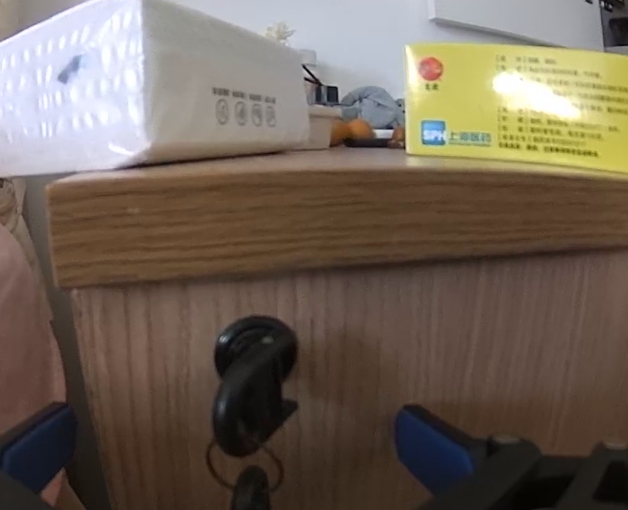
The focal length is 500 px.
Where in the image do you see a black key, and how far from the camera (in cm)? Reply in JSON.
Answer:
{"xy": [253, 383], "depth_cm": 10.5}

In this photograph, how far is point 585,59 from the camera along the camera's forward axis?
18.2 cm

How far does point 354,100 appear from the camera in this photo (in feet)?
1.702

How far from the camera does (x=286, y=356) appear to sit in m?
0.129

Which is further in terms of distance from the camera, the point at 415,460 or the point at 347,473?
the point at 347,473

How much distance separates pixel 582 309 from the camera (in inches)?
6.63

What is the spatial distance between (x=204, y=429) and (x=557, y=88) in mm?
193

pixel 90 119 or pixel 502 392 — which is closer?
pixel 90 119

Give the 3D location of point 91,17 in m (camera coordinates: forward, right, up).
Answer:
(0.134, -0.067, 0.077)

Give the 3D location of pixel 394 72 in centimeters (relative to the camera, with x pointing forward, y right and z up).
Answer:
(60.5, 10.7, 23.3)

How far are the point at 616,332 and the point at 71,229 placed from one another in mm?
202

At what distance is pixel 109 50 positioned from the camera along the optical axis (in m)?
0.134

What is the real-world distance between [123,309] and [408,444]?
8.4 cm

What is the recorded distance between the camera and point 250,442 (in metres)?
0.106

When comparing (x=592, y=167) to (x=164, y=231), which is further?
(x=592, y=167)

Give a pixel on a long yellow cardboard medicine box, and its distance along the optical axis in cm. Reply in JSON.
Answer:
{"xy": [566, 110], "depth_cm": 19.1}

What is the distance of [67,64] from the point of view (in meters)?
0.140

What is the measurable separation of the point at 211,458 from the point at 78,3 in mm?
520

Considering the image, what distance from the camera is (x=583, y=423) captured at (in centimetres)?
18.7
